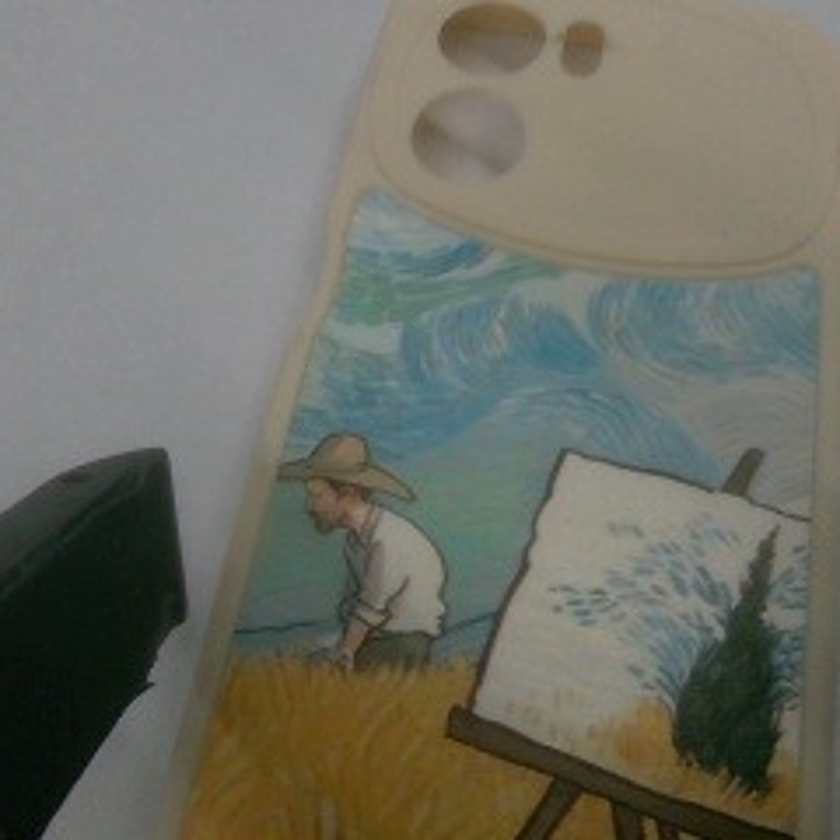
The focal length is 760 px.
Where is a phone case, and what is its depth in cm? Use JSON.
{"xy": [519, 659], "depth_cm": 9.3}
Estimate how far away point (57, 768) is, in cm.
6.4
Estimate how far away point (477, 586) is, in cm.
9.5
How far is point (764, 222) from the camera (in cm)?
11.7
